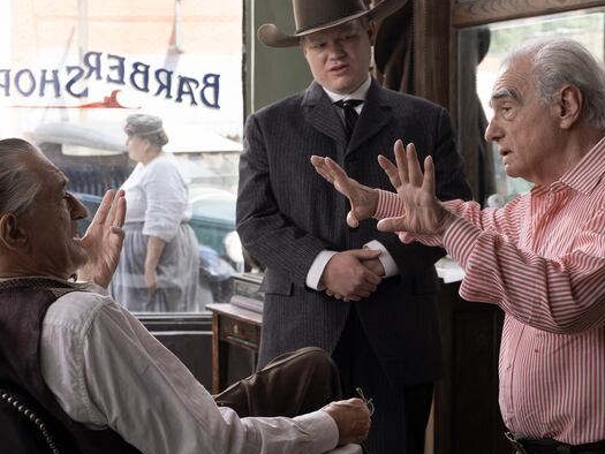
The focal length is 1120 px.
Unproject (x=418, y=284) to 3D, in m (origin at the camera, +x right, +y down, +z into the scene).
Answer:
(0.31, 0.15, 2.96)

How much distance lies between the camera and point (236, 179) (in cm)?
562

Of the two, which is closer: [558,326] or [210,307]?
[558,326]

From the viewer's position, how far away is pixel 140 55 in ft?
18.1

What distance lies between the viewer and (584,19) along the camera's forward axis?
407 centimetres

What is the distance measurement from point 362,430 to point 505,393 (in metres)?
0.27

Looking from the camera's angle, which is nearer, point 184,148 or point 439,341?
point 439,341

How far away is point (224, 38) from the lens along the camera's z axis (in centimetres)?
553

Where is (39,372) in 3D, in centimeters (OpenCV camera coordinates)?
(-43, 24, 183)

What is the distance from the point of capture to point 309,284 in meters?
2.90

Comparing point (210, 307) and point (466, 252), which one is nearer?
point (466, 252)

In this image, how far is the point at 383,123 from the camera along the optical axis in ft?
9.84

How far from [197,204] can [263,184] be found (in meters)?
2.54

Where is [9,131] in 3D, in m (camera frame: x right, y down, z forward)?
(-1.43, -0.47, 5.48)

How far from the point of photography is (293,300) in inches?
117

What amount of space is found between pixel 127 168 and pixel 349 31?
2.68 m

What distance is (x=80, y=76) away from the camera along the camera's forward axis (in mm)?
5499

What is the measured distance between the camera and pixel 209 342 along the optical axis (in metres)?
5.48

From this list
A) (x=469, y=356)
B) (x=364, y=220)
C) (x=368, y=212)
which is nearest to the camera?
(x=368, y=212)

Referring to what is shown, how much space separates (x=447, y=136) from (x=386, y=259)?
0.42 meters

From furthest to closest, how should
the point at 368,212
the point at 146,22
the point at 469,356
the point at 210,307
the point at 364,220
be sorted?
1. the point at 146,22
2. the point at 210,307
3. the point at 469,356
4. the point at 364,220
5. the point at 368,212

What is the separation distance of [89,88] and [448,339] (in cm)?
248

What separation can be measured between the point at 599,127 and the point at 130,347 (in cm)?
87
